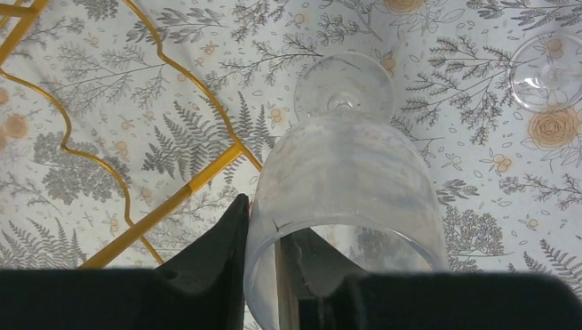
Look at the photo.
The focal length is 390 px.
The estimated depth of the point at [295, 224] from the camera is 10.7 cm.
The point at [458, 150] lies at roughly 37.5 cm from the camera.
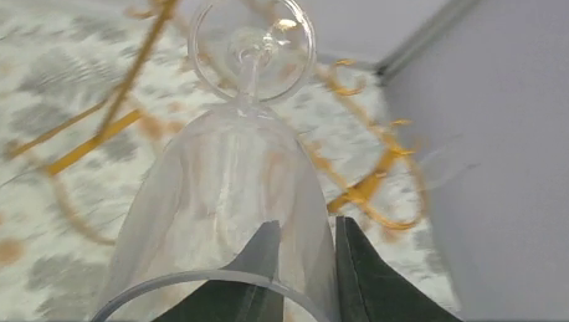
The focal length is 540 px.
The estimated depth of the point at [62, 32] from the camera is 76.0 cm.
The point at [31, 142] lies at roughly 66.0 cm from the camera.
